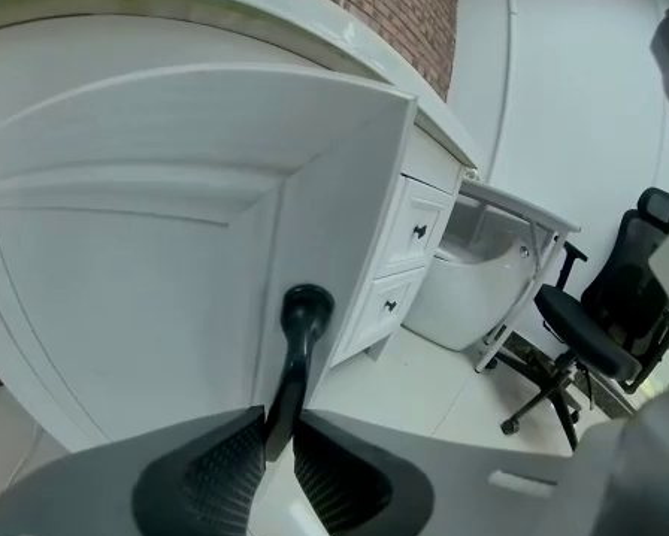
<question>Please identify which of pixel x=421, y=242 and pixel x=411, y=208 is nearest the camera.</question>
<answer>The closer one is pixel x=411, y=208.</answer>
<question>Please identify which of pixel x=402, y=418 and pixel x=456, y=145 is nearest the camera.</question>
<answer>The closer one is pixel x=456, y=145.</answer>
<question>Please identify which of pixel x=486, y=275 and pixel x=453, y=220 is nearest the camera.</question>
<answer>The closer one is pixel x=486, y=275.</answer>
